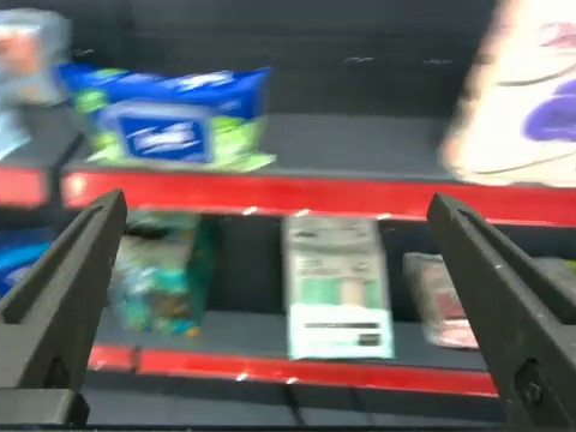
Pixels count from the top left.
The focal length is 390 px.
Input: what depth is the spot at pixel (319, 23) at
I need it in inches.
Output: 23.9 in or so.
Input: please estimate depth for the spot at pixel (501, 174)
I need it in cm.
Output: The depth is 42.5 cm.
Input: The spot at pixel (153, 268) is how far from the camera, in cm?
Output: The camera is 58.3 cm from the spot at pixel (153, 268).
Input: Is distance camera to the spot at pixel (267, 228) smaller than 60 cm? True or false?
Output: False.
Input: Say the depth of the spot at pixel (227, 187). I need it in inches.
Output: Looks like 16.9 in.
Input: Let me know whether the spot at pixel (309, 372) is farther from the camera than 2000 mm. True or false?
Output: False.
